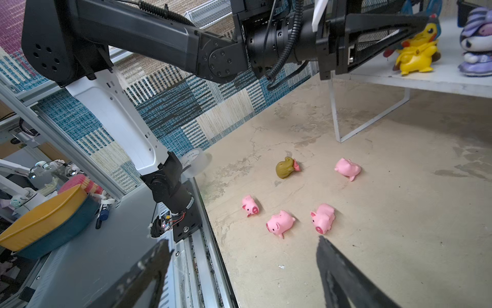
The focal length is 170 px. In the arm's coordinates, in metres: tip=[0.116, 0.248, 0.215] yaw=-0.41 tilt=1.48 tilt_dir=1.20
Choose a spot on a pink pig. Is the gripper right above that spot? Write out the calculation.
Pink pig: pixel (280, 222)
Spot straight below the gripper: below the image
Error right in the image ≈ -0.002 m
Error up in the image ≈ 0.138 m
Image right, in the arm's axes = (cos(yaw), sin(yaw)) = (cos(-0.41), sin(-0.41)) = (0.917, -0.399)
Image up, in the arm's axes = (-sin(yaw), cos(yaw)) = (0.399, 0.917)
Move = error right × image right + error up × image up = -0.002 × (0.917, -0.399) + 0.138 × (0.399, 0.917) = (0.053, 0.127) m
New position = tip + move = (0.116, 0.248) + (0.053, 0.127) = (0.169, 0.375) m
Length of the move = √(0.053² + 0.127²) = 0.138 m
Lined up (within 0.02 m)? 0.138 ≥ 0.02, so no
